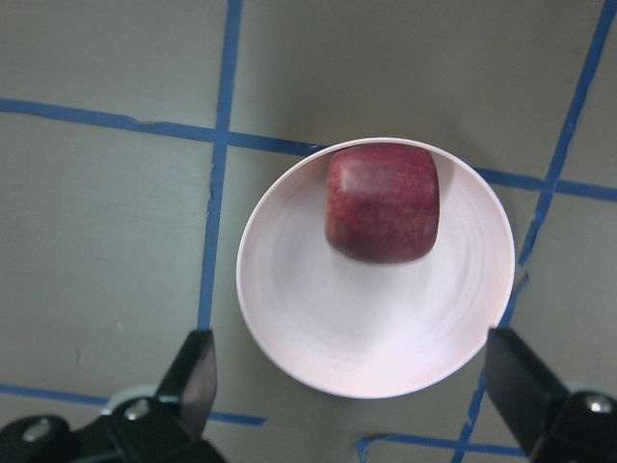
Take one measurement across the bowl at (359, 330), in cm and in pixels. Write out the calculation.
Physical size: about 19.7 cm
Opposite edges: (236, 267), (514, 267)
Apparent size = 514 - 236 = 278 px
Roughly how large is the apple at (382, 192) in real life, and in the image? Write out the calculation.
Physical size: about 7.1 cm
Opposite edges: (382, 143), (382, 262)
Apparent size = 262 - 143 = 119 px
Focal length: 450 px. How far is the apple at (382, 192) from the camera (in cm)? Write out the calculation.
Distance from the camera = focal length * physical size / apparent size = 450 * 7.1 / 119 = 26.8 cm
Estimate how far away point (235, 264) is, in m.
0.351
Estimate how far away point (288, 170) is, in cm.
29.7
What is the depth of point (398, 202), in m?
0.252
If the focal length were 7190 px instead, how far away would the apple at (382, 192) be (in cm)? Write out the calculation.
Distance from the camera = focal length * physical size / apparent size = 7190 * 7.1 / 119 = 429.0 cm
